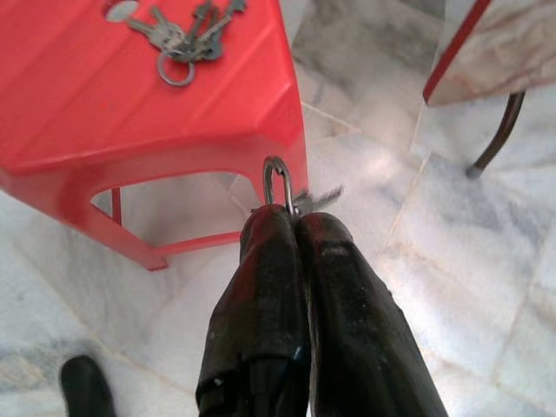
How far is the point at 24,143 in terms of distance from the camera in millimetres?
256

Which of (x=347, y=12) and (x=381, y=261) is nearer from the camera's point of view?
(x=381, y=261)

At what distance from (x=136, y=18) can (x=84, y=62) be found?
0.174 feet

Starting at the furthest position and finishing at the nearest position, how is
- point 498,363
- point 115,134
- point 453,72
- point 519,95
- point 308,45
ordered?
point 308,45, point 498,363, point 519,95, point 453,72, point 115,134

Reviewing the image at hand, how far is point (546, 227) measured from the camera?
69.5 cm

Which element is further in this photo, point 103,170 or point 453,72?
point 453,72

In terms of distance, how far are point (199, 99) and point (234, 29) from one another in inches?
2.52

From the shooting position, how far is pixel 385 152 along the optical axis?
73.1cm

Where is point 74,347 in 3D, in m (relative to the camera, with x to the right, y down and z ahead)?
(-0.375, 0.258, 0.648)

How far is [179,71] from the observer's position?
0.855 feet

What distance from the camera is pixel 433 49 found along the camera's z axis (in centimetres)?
79.0

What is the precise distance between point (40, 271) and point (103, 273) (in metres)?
0.125

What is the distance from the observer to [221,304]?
65 mm

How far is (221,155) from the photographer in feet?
0.870

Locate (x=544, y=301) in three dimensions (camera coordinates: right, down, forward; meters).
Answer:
(0.509, 0.179, 0.669)

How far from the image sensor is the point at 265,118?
0.831ft

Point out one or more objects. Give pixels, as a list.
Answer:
- metal key ring [278,183]

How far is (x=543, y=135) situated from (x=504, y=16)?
1.813ft
